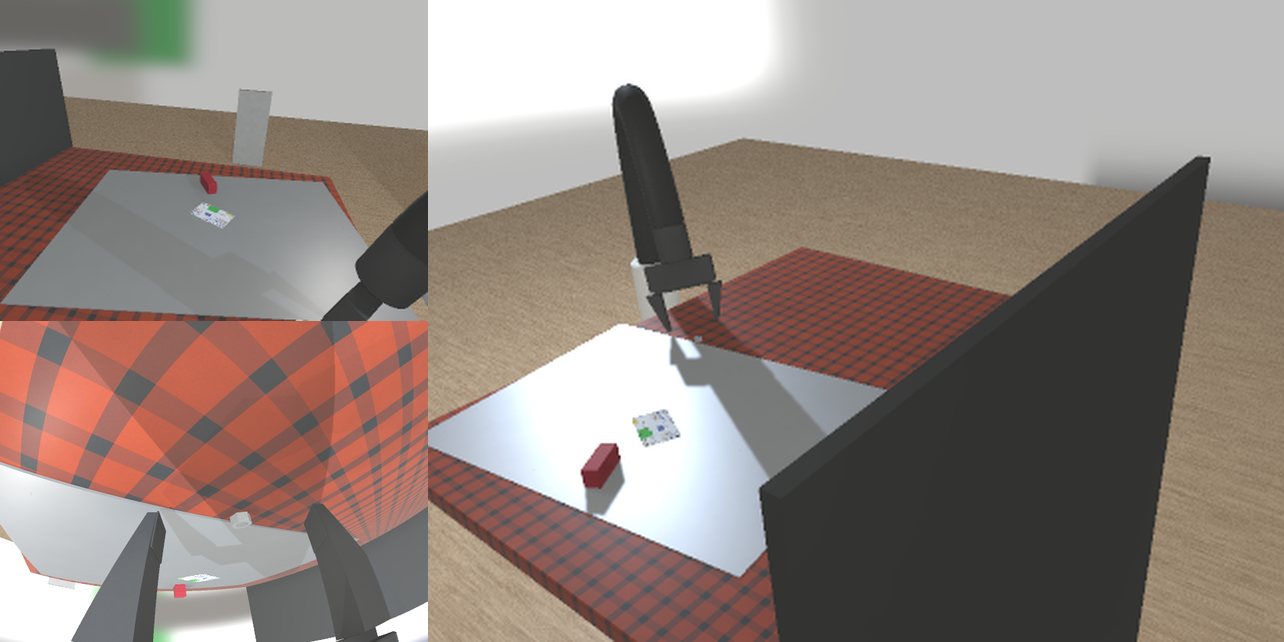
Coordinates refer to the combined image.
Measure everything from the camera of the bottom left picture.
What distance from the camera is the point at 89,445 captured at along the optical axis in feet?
0.222

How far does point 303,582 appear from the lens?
0.660 metres

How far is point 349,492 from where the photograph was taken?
0.141 m

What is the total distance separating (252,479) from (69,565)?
0.909ft

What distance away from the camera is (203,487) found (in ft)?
0.339

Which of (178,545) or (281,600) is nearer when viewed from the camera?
(178,545)

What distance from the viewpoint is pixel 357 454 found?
98mm

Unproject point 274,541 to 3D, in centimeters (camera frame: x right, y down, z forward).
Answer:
(6.6, 6.5, 20.7)

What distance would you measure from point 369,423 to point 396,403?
20 millimetres

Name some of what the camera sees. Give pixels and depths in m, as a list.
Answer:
- nut (240,518): 0.131 m
- block (179,591): 0.399 m
- card (198,576): 0.327 m

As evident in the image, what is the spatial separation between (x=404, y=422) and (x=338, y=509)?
109 mm

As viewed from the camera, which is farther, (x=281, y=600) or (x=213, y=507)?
(x=281, y=600)

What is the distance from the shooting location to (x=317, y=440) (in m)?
0.084

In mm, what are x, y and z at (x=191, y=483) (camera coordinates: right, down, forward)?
(-11, 1, 99)

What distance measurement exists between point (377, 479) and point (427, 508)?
645 mm

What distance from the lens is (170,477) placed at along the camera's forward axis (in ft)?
0.302

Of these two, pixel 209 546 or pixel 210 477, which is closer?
pixel 210 477

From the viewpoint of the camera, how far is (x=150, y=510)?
0.111m
